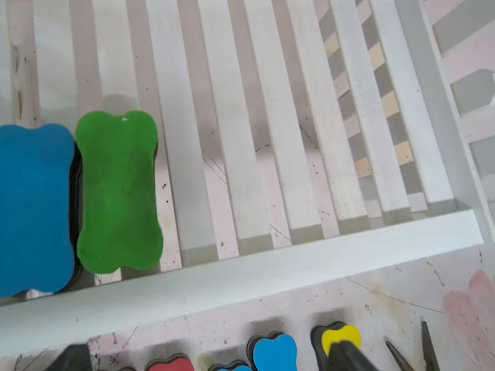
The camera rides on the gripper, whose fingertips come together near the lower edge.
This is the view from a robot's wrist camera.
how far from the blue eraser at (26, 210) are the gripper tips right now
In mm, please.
approx. 102 mm
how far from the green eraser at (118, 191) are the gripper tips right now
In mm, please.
approx. 85 mm
